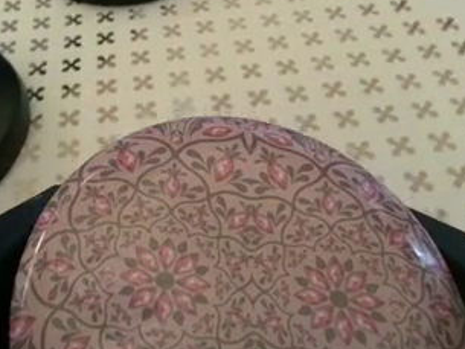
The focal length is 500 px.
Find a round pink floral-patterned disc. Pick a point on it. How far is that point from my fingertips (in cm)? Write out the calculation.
Where the fingertips would meet: at (207, 208), depth ~ 11.0 cm
Round pink floral-patterned disc: at (234, 270), depth ~ 6.7 cm
Ahead = object depth - fingertip depth = 6.7 - 11.0 = -4.3 cm
Right of the fingertips ~ 0.0 cm
Down from the fingertips ~ 0.1 cm
Straight-line distance = sqrt(ahead**2 + right**2 + down**2) = sqrt((-4.3)**2 + 0.0**2 + 0.1**2) = 4.3 cm
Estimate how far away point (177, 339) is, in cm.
6.2
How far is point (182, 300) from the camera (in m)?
0.065
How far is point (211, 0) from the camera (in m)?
0.174
